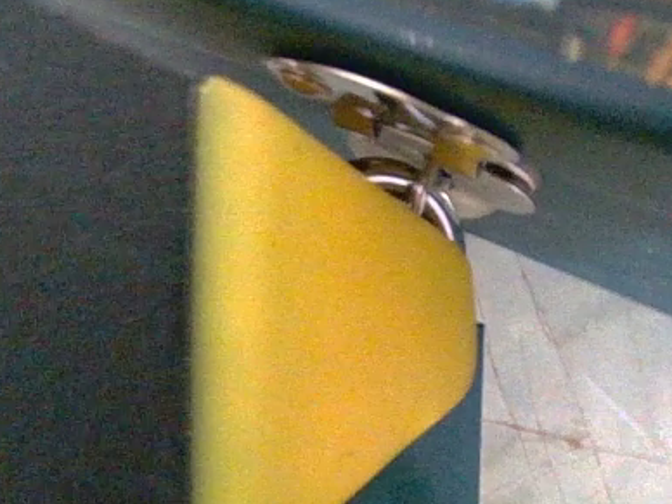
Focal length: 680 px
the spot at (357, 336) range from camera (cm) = 5.6
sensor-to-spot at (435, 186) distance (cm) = 7.3
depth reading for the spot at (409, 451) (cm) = 7.3
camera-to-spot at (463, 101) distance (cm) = 5.4
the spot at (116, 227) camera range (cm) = 4.1
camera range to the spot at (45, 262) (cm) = 3.9
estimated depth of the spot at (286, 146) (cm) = 4.8
